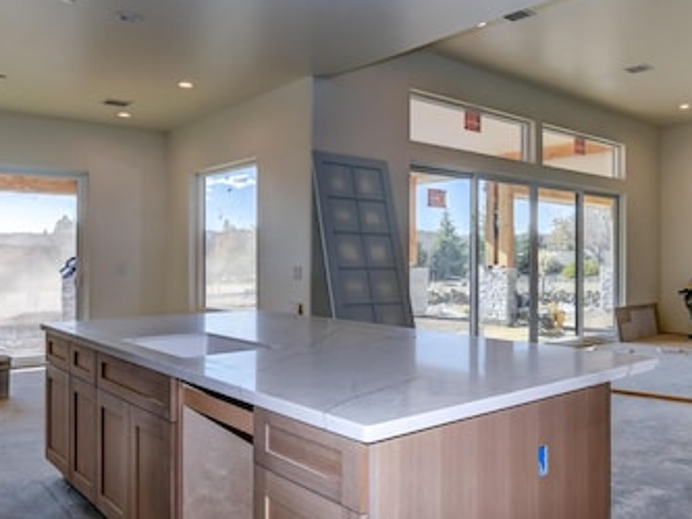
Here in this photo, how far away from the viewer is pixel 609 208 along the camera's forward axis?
355 inches

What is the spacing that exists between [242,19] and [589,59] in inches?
149

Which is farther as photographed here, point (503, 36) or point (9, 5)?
point (503, 36)

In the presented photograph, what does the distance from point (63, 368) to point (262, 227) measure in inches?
125

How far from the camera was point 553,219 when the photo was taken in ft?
26.7

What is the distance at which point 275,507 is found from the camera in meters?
1.84

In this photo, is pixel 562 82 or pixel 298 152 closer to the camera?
pixel 298 152

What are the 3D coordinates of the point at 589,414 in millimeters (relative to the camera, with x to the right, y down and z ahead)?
(800, 507, 2012)

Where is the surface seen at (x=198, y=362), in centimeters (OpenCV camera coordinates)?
(-51, 36, 238)

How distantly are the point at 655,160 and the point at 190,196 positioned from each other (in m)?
7.01

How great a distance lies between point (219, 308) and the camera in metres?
7.73

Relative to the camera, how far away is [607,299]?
8981 mm

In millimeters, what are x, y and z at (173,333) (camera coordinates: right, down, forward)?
(-852, 369, 3421)

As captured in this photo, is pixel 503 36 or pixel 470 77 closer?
pixel 503 36

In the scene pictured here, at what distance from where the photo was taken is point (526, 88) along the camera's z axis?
7501mm

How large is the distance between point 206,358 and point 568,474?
135 cm

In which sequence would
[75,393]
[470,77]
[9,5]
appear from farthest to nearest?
[470,77] → [9,5] → [75,393]

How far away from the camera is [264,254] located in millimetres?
6526

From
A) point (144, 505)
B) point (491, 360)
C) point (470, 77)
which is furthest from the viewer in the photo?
point (470, 77)

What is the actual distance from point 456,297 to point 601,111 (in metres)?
3.82

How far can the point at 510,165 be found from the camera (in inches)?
293

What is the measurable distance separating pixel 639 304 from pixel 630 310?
0.34m

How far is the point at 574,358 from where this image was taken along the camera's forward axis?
2.18 m
